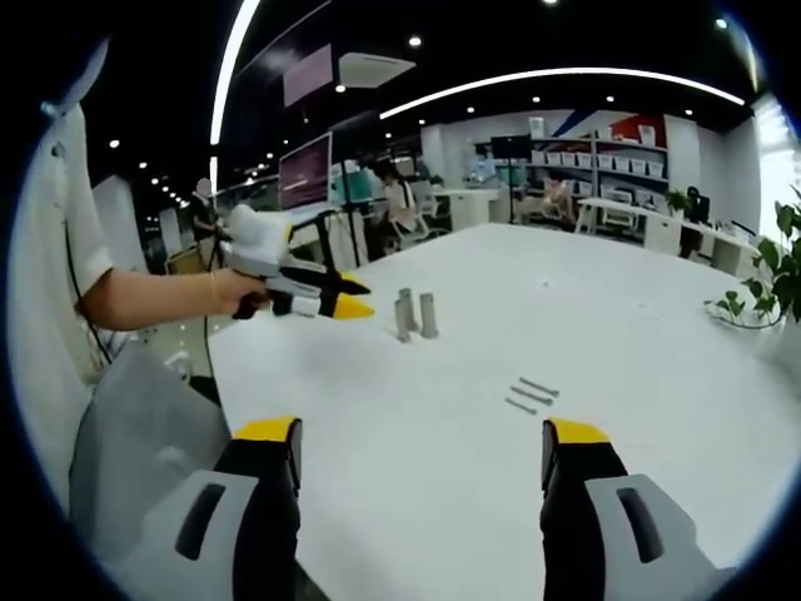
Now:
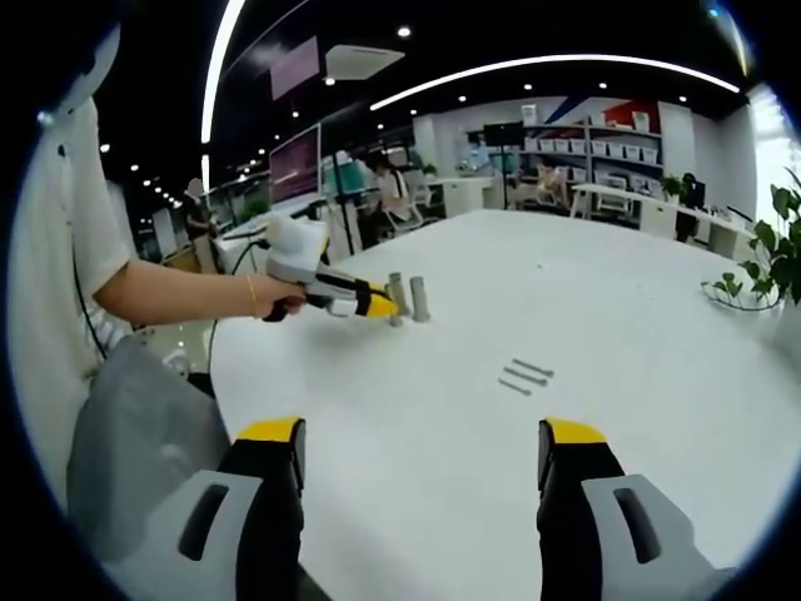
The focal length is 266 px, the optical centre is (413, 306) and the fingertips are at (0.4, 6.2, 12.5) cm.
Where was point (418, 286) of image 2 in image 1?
[428, 302]
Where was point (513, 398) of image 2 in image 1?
[518, 416]
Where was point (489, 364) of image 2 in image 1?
[496, 383]
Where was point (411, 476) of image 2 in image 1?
[413, 489]
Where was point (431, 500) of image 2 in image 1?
[433, 512]
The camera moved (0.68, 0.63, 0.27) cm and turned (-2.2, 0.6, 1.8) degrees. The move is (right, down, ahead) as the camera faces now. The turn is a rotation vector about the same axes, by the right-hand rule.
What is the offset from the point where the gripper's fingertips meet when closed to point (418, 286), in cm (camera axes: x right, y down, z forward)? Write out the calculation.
Same point in image 1: (428, 302)
Lens distortion: small
Without the rotation = (428, 302) rotated by (2.2, -0.6, -1.8) degrees = (425, 291)
Shift in x = 425 − 418 = 7 px, too small to triangulate
Depth by eye ≈ 36.4 cm
Right of the camera = (x − centre x) × depth ÷ focal length = (418 − 413) × 36.4 ÷ 266 = 0.7 cm
Down from the camera = (y − centre y) × depth ÷ focal length = (286 − 306) × 36.4 ÷ 266 = -2.7 cm
From the fingertips = (right, down, depth) − fingertips = (0.7, -2.7, 36.4) − (0.4, 6.2, 12.5) = (0.3, -8.9, 23.9) cm
Would the fingertips close on that exact spot? no
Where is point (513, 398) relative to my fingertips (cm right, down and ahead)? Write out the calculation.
Same point in image 1: (518, 416)
Lens distortion: too large to triangulate
Depth by eye ≈ 23.9 cm
Right of the camera ≈ 9.9 cm
Down from the camera ≈ 9.1 cm
From the fingertips = (right, down, depth) − fingertips = (9.9, 9.1, 23.9) − (0.4, 6.2, 12.5) = (9.5, 2.9, 11.4) cm
Would the fingertips close on that exact spot? no
